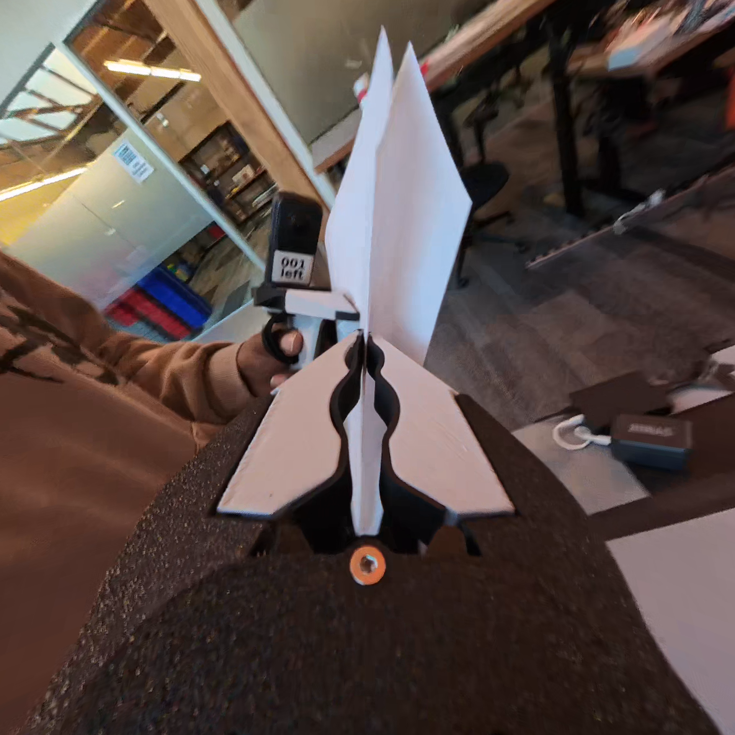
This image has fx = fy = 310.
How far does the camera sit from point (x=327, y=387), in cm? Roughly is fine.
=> 10 cm
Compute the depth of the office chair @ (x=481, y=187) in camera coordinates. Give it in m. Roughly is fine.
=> 1.67 m
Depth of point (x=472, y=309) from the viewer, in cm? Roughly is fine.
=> 176 cm
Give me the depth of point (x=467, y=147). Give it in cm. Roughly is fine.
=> 319 cm
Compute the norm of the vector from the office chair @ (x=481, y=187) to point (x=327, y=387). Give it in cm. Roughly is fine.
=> 196 cm
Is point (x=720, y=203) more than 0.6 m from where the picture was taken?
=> Yes
